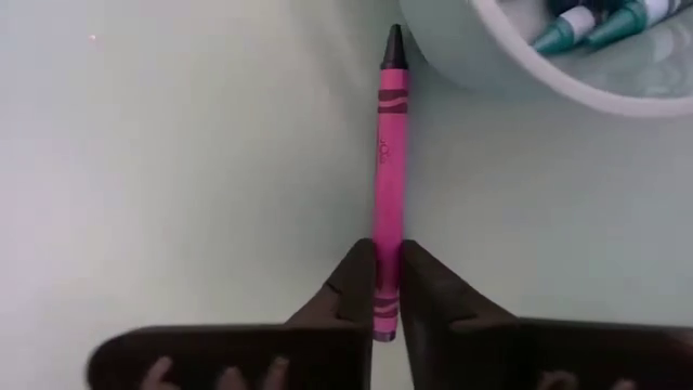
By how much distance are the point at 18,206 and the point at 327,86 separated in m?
0.092

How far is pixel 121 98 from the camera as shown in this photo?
9.1 cm

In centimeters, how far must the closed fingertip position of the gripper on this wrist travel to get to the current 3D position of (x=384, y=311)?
1.8

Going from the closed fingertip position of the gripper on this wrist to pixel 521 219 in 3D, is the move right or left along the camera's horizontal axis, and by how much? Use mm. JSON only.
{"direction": "right", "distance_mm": 36}

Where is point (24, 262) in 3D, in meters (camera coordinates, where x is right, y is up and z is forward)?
(-0.093, -0.019, 0.099)

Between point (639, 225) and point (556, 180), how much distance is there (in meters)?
0.027

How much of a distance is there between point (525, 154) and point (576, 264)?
0.035 metres

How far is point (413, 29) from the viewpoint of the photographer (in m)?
0.090

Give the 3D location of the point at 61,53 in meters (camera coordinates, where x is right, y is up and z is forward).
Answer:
(-0.074, 0.037, 0.089)

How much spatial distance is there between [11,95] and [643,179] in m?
0.170

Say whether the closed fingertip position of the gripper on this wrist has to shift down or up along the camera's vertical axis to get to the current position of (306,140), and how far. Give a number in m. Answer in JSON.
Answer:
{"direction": "up", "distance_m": 0.033}

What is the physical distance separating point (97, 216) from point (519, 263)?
0.119 m

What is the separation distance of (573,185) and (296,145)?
7.5cm

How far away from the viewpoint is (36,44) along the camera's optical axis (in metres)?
0.089

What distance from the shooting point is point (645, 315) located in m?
0.100

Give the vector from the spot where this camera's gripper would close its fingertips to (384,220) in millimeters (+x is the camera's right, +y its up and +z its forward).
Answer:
(-1, 12, -15)

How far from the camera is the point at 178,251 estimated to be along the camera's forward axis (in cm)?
9.8

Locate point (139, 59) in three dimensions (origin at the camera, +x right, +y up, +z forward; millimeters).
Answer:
(-54, 35, 89)

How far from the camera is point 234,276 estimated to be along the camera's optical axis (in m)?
0.099

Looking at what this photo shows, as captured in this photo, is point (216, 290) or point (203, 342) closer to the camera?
point (203, 342)

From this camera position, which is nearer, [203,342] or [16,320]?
[203,342]

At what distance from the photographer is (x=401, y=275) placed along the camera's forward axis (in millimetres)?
97

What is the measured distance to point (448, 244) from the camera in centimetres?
9.8

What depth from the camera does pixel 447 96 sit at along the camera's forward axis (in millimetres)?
91
